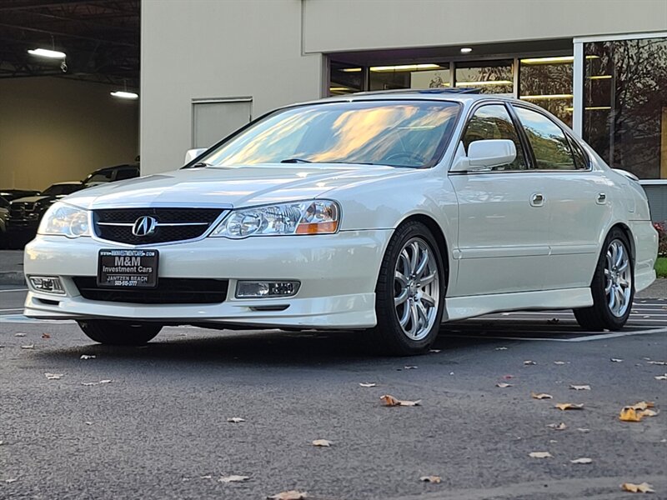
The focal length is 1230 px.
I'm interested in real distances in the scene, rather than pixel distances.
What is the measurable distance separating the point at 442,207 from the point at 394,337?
32.9 inches

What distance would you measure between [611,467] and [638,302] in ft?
26.6

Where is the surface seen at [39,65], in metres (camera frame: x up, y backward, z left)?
(5.95, -39.75, 9.47)

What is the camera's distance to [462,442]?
4270mm

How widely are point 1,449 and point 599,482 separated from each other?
78.5 inches

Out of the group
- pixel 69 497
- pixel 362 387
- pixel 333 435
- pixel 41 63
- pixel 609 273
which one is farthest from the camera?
pixel 41 63

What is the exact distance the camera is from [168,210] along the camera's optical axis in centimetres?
618

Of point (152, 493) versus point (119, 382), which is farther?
point (119, 382)

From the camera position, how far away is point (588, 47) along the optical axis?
17.3m

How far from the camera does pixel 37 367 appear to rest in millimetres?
6176

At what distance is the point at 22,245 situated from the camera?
25906 mm

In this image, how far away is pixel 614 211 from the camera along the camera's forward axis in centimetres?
846

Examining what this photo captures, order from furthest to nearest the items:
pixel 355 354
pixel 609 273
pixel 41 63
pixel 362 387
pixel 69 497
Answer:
1. pixel 41 63
2. pixel 609 273
3. pixel 355 354
4. pixel 362 387
5. pixel 69 497

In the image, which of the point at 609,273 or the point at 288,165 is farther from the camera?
the point at 609,273

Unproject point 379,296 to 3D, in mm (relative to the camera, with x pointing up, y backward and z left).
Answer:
(-235, -6266, -235)

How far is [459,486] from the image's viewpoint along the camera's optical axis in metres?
3.68

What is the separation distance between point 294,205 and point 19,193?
23.6 meters

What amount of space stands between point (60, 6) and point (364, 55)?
1420 centimetres

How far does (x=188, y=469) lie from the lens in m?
3.90

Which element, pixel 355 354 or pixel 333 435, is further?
pixel 355 354

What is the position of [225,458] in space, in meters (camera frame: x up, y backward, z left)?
(-0.68, -4.04, 0.35)

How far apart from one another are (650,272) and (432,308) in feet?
9.89

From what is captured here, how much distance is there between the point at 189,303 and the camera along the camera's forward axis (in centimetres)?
615
